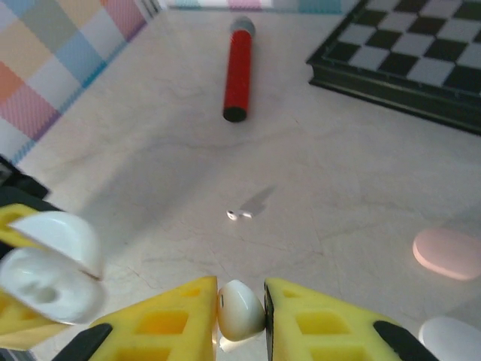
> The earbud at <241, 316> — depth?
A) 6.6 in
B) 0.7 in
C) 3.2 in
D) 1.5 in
C) 3.2 in
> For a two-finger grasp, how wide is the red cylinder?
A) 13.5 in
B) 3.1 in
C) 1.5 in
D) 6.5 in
C) 1.5 in
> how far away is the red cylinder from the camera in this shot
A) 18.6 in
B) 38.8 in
A) 18.6 in
